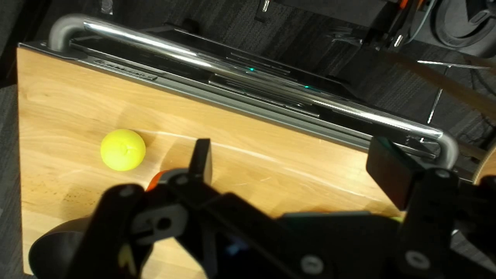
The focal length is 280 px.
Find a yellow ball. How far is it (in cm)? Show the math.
Pixel: (123, 148)
Edges: (100, 150), (145, 150)
Size in pixels = 145 − 100 = 45 px
Real size ≈ 6.0 cm
Distance = focal length × real size ÷ size in pixels = 280 × 6.0 ÷ 45 = 37.3 cm
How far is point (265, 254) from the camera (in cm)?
7.3
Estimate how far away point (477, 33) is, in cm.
47.5
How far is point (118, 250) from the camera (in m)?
0.08
